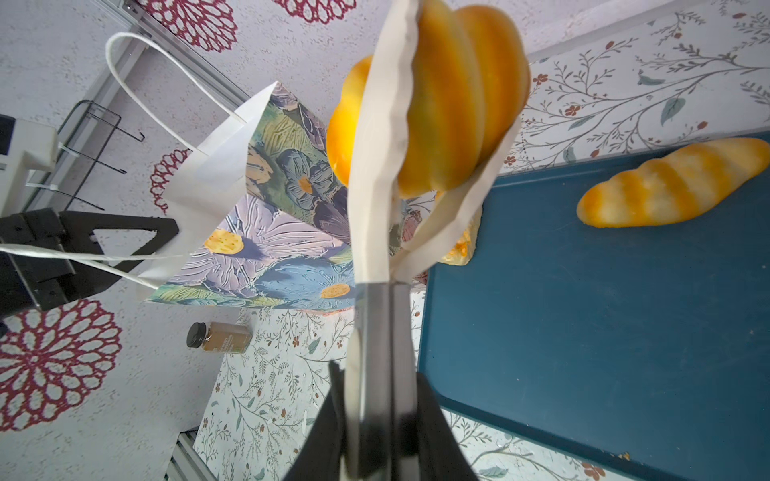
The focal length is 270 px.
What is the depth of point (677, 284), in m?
0.231
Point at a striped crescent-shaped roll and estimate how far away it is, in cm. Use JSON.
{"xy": [664, 193], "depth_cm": 23.2}
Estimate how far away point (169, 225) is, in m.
0.275
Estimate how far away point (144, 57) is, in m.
0.562
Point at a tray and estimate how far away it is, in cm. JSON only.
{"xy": [594, 343], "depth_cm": 24.9}
